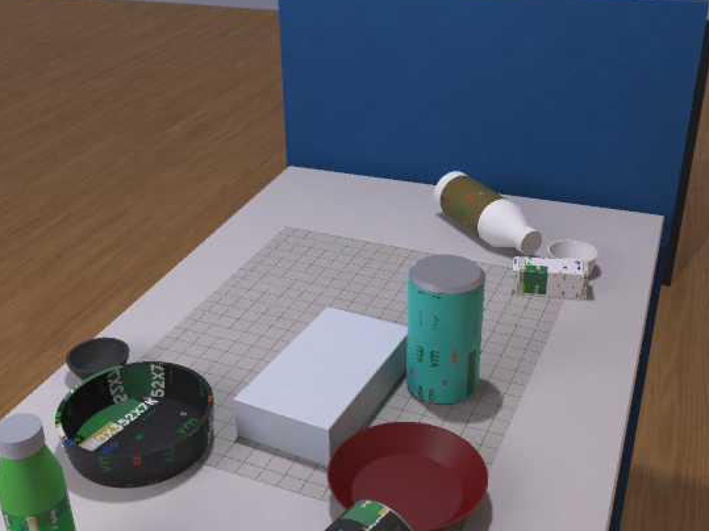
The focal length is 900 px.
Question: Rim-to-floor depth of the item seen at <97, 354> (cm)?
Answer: 1.7cm

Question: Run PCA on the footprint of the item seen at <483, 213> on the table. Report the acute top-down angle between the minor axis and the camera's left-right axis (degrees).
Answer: 27°

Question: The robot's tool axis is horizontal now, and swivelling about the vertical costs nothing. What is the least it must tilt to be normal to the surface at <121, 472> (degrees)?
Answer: 8°

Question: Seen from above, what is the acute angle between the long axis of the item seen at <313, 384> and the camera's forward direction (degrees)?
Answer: 27°

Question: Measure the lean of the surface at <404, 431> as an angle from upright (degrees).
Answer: 41°

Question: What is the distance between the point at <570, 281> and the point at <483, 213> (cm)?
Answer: 14.7cm

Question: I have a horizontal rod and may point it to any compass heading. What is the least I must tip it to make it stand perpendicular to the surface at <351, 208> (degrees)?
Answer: 90°

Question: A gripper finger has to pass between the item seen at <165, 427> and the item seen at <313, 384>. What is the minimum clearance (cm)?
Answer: 1.7cm

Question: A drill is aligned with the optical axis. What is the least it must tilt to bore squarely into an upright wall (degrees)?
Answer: 29°

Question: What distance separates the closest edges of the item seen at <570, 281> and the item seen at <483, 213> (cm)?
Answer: 3.2cm

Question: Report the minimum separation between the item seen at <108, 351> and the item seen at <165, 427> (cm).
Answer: 2.2cm

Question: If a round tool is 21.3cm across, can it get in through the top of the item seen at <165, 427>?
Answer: no

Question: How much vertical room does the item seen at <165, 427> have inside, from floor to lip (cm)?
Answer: 3.3cm

